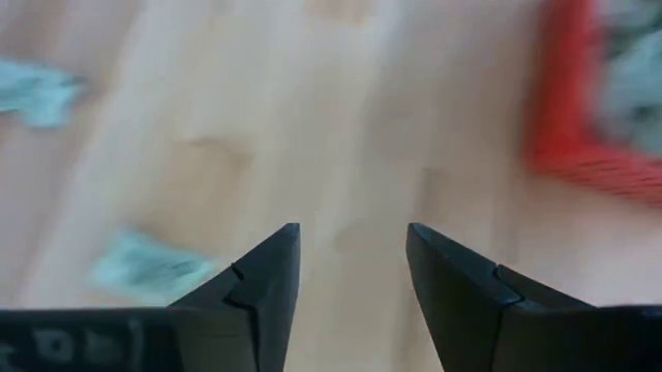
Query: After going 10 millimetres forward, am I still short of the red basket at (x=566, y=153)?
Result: Yes
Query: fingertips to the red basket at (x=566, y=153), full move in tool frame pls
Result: Move 3.3 inches right, 0.8 inches up and 1.3 inches forward.
